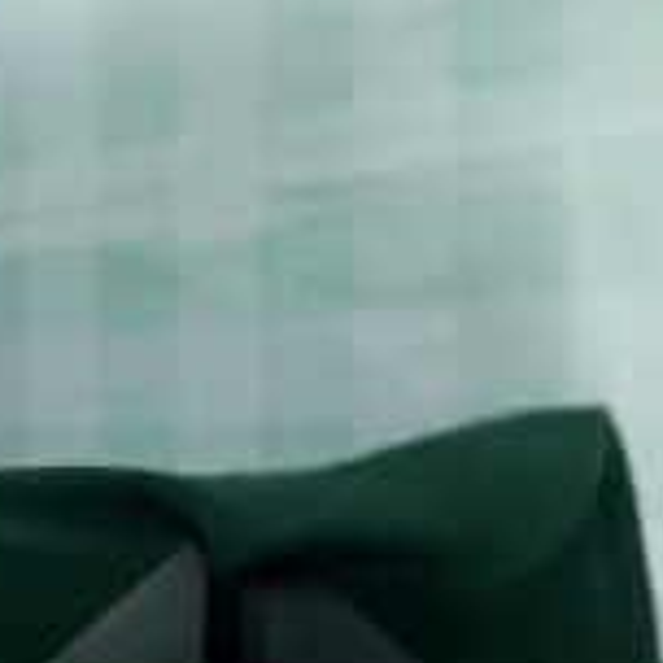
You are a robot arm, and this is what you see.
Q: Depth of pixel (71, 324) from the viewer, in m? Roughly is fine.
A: Around 0.44 m.
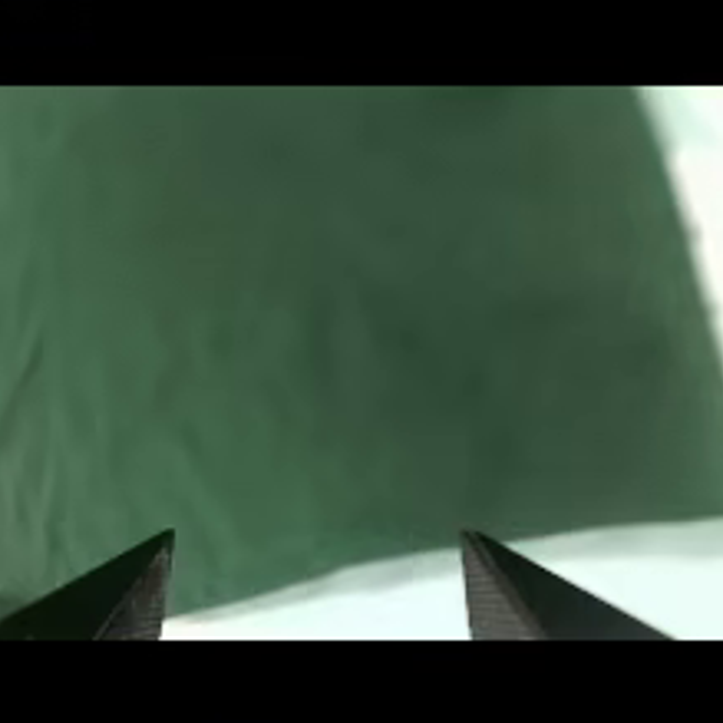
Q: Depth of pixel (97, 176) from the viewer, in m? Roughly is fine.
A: Around 0.27 m.
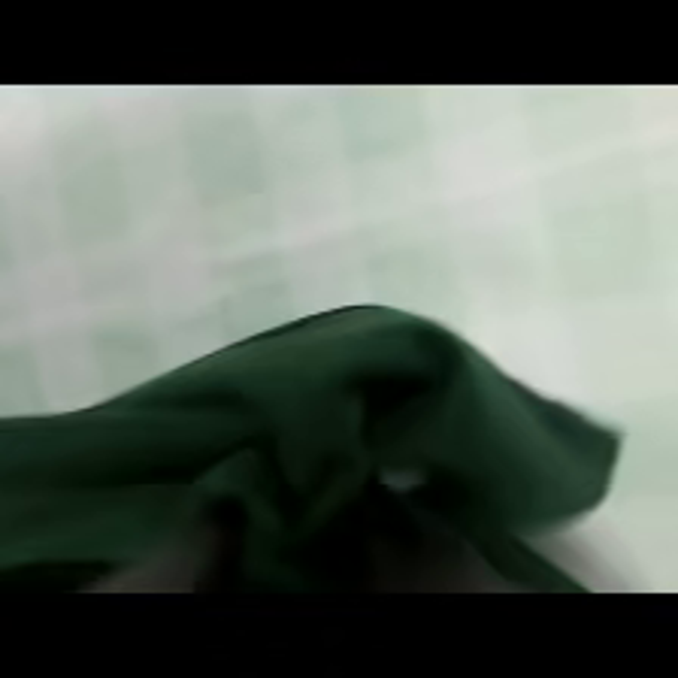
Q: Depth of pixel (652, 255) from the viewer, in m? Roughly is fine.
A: Around 0.28 m.
